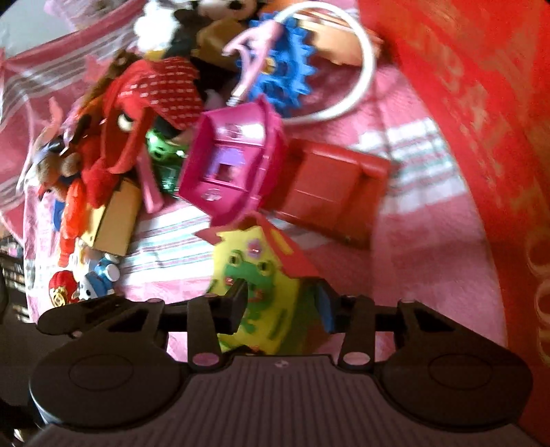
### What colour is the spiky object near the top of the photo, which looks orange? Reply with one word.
Blue

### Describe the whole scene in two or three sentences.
A gripper reaches over a cluttered pile of colourful toys resting on a pale, striped cloth. A yellow and green block-like toy with a red top sits close to the gripper, with a pink open-framed item and a reddish-brown piece beyond it. Soft toys are heaped towards the upper left, and a big red surface covers the right side.

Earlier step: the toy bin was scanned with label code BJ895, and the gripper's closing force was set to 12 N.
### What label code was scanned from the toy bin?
The label code scanned from the toy bin was BJ895.

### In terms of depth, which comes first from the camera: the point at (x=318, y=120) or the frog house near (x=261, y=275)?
The frog house near (x=261, y=275).

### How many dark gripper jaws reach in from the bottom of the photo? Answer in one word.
Two

